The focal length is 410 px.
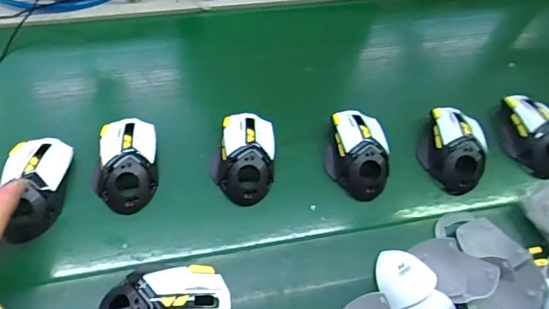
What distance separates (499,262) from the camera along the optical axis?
1.459 feet

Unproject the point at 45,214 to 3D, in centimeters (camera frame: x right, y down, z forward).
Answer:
(-24.4, 6.4, 41.8)

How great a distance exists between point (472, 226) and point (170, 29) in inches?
19.75

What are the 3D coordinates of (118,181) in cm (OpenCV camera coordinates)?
(-17.2, 3.0, 43.7)

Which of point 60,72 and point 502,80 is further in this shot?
point 502,80

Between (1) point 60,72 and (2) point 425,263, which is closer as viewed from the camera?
(2) point 425,263

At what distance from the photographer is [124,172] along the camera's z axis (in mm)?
439

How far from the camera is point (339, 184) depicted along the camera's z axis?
0.501 m

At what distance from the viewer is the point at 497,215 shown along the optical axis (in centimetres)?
52.6

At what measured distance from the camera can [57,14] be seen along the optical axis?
57.9 centimetres

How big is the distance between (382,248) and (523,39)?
32.44 inches

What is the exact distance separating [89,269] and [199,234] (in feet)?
0.389

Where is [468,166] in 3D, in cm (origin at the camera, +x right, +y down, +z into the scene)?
(23.4, 1.3, 52.6)

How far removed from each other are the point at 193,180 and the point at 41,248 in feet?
0.586

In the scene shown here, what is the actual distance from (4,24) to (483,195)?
27.94 inches

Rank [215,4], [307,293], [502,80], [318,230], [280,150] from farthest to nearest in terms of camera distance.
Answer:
[502,80]
[215,4]
[280,150]
[318,230]
[307,293]

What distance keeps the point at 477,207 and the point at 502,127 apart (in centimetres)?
14.4

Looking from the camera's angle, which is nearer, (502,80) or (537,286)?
(537,286)

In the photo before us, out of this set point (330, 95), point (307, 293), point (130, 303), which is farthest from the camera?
point (330, 95)

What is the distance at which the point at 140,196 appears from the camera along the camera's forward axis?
1.464ft

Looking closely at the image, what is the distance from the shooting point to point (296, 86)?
1.965 ft

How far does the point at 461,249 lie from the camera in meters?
0.461

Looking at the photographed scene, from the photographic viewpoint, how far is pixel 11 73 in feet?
1.732
